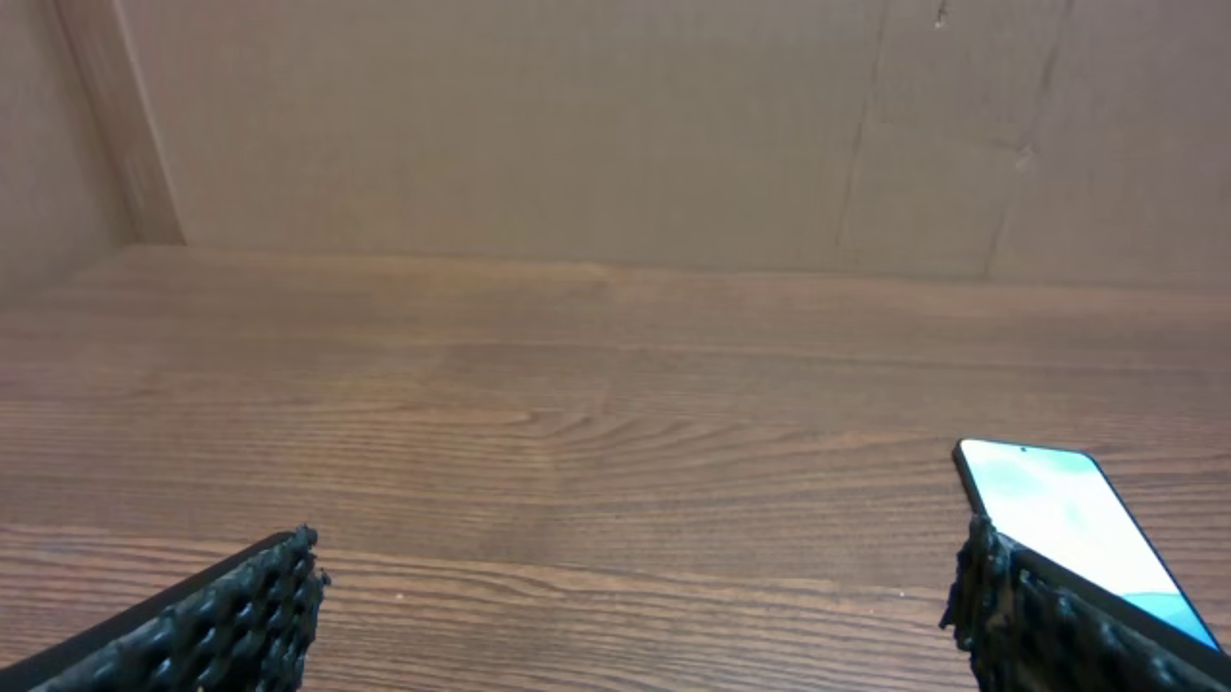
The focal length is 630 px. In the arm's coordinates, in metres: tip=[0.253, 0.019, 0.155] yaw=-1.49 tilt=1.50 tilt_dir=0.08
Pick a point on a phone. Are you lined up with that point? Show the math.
Phone: pixel (1041, 489)
Going straight down, the gripper lands: below the image
Offset right in the image: about 0.237 m
Offset up in the image: about 0.189 m
Image right, in the arm's axes = (cos(yaw), sin(yaw)) = (cos(-1.49), sin(-1.49)) = (0.081, -0.997)
Image up, in the arm's axes = (-sin(yaw), cos(yaw)) = (0.997, 0.081)
Move = offset right * image right + offset up * image up = 0.237 * (0.081, -0.997) + 0.189 * (0.997, 0.081) = (0.208, -0.221) m
Target = tip + move = (0.253, 0.019) + (0.208, -0.221) = (0.461, -0.202) m
Distance to move = sqrt(0.208^2 + (-0.221)^2) = 0.303 m
Lined up (within 0.02 m)? 0.303 >= 0.02, so no
